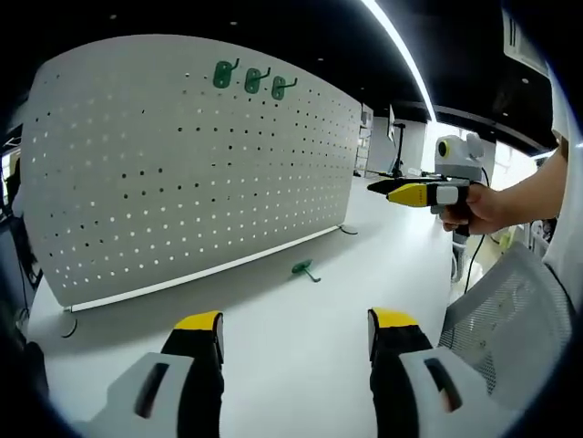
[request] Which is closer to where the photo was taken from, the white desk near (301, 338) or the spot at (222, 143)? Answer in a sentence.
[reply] Of the two, the white desk near (301, 338) and the spot at (222, 143), the one nearest the camera is the white desk near (301, 338).
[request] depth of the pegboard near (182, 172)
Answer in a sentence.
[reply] From the viewpoint of this photo, the pegboard near (182, 172) is 0.220 m away.
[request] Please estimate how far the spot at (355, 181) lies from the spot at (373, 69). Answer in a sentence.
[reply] A straight line from the spot at (355, 181) to the spot at (373, 69) would be 2.889 m long.
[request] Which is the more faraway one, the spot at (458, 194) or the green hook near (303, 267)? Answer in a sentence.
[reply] Depth comparison of the spot at (458, 194) and the green hook near (303, 267): the farther is the green hook near (303, 267).
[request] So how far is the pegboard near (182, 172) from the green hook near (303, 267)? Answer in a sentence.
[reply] Measured in 3D, the distance from the pegboard near (182, 172) to the green hook near (303, 267) is 0.257 m.
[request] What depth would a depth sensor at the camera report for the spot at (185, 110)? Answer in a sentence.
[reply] Looking through the camera, the spot at (185, 110) is about 0.188 m away.
